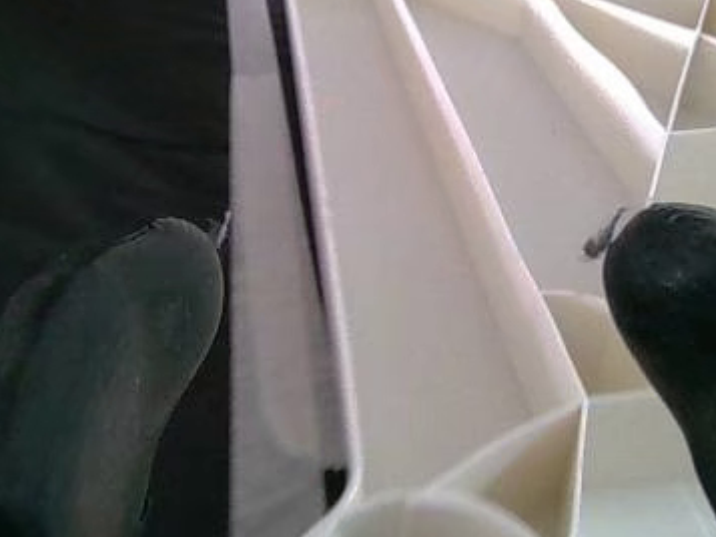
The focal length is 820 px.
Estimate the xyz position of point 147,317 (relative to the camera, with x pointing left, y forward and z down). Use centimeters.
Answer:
(2.0, 7.9, 0.5)

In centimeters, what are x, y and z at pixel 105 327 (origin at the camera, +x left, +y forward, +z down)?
(2.2, 7.1, 0.5)

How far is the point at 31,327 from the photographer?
67mm

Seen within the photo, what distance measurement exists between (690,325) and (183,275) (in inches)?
2.06

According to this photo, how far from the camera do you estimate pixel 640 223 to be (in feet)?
0.313

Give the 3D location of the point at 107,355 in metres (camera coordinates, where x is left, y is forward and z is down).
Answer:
(0.021, 0.069, 0.007)

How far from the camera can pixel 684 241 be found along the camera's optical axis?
0.086 meters

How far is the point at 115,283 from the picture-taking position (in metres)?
0.077

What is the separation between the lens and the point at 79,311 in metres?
0.071

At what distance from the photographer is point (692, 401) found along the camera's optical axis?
0.081 m

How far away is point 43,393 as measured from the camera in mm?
63

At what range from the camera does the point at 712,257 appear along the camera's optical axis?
80mm

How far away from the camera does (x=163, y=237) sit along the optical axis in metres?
0.090
